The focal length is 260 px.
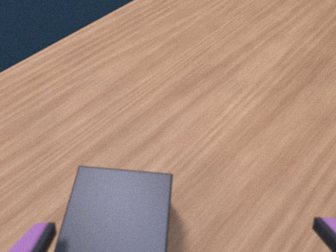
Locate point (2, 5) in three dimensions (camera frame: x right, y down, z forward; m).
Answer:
(-0.316, -0.230, 0.483)

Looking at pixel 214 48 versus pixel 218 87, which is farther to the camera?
pixel 214 48

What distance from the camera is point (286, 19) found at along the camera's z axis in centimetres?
25.4

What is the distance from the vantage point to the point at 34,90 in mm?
202

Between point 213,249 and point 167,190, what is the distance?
54 millimetres

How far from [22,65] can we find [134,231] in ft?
0.606

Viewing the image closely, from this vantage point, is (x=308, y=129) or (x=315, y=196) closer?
(x=315, y=196)

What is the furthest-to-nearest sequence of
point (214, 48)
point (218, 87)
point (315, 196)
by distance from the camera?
point (214, 48)
point (218, 87)
point (315, 196)

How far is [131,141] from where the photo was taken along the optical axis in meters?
0.177

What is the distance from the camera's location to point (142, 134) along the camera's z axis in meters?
0.181

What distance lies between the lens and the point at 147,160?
170mm

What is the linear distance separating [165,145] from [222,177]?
0.042 m

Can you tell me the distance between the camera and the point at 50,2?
0.548 metres

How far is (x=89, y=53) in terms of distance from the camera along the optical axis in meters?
0.226

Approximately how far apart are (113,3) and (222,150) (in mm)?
623

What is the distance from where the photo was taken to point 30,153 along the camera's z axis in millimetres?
171

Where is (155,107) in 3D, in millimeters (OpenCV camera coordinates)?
(-10, -14, 194)
